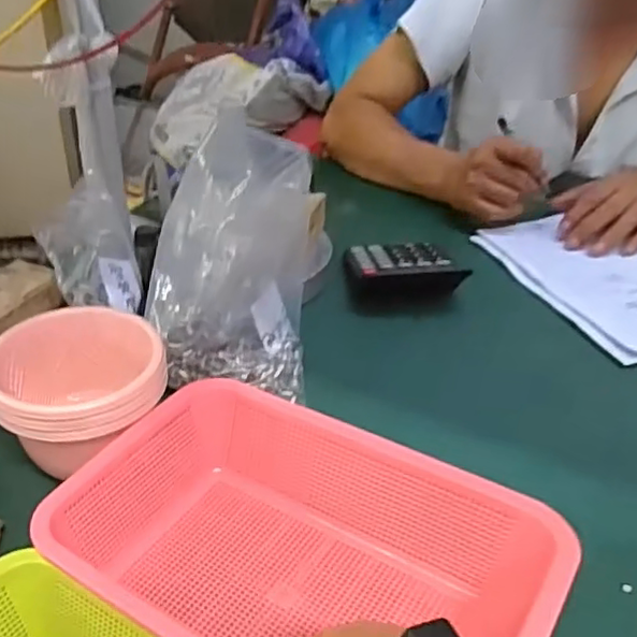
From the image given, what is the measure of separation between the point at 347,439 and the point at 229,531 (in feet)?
0.38

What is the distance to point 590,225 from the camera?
900 millimetres

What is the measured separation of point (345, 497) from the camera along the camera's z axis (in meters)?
0.51

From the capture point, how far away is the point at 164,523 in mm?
489

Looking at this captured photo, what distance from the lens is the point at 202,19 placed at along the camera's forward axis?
1.91 m

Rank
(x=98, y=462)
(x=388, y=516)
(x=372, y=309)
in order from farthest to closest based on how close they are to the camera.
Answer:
(x=372, y=309) → (x=388, y=516) → (x=98, y=462)

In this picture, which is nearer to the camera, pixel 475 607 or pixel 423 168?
pixel 475 607

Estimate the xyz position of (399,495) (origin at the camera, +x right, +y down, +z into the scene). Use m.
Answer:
(0.058, 0.135, 0.484)

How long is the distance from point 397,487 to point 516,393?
279 mm

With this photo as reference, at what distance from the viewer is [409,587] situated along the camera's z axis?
0.46 meters

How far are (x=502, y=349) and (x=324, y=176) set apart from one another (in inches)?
17.61

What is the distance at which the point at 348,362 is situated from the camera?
75.7 centimetres

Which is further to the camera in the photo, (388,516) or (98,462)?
(388,516)

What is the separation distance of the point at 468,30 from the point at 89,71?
0.54 meters

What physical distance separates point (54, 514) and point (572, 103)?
0.90m

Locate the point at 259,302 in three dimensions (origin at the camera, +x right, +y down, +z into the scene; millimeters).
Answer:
(-59, -9, 616)

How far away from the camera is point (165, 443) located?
1.629 ft

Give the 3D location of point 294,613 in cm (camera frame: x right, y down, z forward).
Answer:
(-1.4, 21.1, 42.9)

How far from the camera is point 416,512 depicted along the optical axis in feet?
1.57

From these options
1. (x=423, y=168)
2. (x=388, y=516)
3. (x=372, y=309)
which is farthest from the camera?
(x=423, y=168)

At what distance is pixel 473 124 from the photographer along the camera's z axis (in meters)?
1.09

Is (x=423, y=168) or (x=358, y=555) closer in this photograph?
(x=358, y=555)

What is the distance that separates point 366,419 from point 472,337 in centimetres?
14.5
